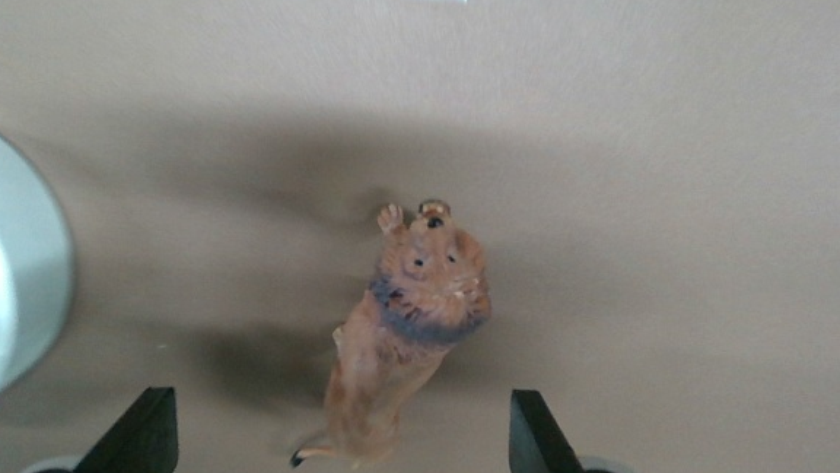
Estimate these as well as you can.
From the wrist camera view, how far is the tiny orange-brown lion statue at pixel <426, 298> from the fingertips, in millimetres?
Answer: Approximately 49 millimetres.
